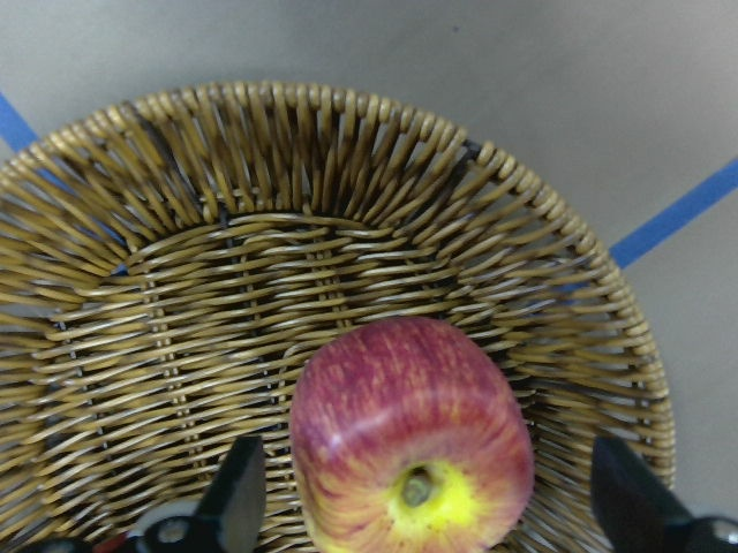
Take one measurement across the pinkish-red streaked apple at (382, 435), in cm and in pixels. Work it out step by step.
Physical span ~ 6.4 cm
Opposite edges: (291, 435), (528, 435)
Span in pixels = 528 - 291 = 237 px
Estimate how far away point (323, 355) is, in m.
0.155
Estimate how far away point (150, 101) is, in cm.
13.9
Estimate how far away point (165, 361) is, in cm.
19.4
